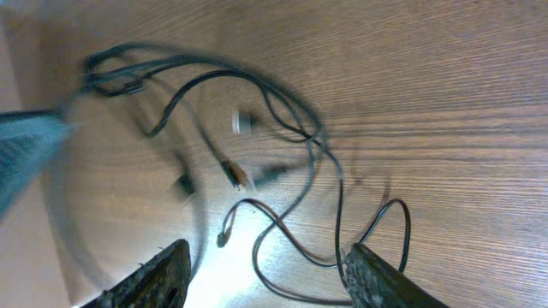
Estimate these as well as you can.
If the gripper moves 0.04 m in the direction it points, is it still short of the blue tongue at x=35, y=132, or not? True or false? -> true
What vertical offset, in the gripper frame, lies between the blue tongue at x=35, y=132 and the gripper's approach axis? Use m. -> up by 0.018
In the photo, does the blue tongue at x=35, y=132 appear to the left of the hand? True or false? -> true
